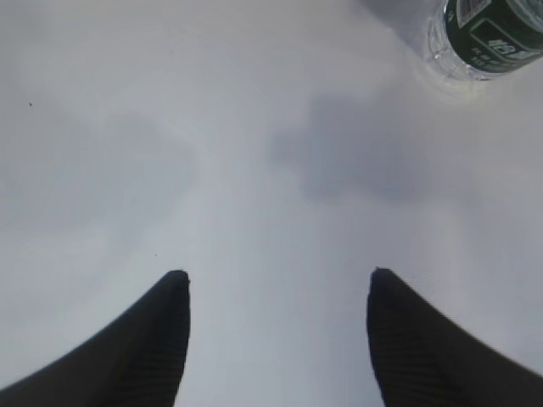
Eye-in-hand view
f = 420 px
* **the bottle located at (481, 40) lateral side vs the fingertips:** right
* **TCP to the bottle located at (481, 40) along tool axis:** 12.6 cm
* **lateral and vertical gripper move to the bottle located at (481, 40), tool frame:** right by 10.3 cm / up by 6.7 cm
